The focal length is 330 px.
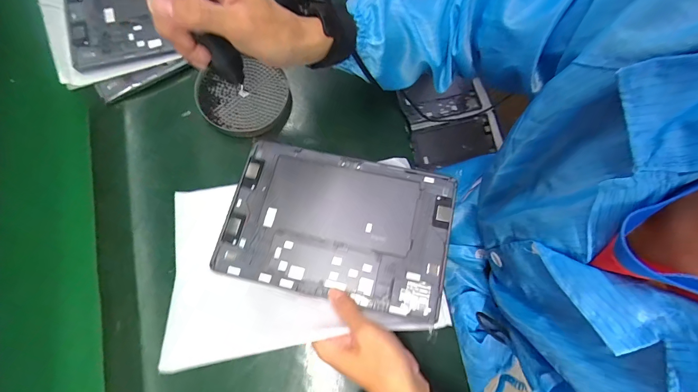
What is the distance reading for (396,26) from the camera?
333 millimetres

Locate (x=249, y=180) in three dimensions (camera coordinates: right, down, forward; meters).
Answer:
(-0.122, -0.018, 0.408)

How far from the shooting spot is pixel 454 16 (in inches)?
13.94

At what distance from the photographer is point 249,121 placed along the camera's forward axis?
16.75 inches

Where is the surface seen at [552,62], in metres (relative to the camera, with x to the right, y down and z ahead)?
(0.178, -0.116, 0.291)

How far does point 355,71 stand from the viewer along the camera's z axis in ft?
1.134

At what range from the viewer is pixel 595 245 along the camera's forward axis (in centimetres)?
22.2

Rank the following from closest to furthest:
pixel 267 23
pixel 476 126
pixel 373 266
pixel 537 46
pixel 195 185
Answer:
1. pixel 267 23
2. pixel 537 46
3. pixel 373 266
4. pixel 195 185
5. pixel 476 126

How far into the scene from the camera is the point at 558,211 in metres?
0.259

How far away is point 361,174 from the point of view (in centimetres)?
40.1

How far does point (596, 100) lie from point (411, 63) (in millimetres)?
191

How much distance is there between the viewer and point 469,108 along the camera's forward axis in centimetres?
100.4

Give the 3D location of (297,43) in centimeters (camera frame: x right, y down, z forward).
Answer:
(-4.3, -12.6, 27.6)

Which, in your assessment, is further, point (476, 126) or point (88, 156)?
point (476, 126)

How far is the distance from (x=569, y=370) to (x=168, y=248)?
40.2 cm

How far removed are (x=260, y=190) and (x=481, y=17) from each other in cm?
30.1

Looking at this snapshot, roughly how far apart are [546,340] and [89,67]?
57.3 centimetres

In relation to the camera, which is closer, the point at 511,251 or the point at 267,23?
the point at 267,23

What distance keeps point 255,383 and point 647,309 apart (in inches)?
14.02

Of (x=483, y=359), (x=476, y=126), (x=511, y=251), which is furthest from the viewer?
(x=476, y=126)

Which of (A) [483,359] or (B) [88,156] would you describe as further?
(A) [483,359]

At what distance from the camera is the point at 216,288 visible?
1.179 ft

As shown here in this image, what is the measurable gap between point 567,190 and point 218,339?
0.338 metres
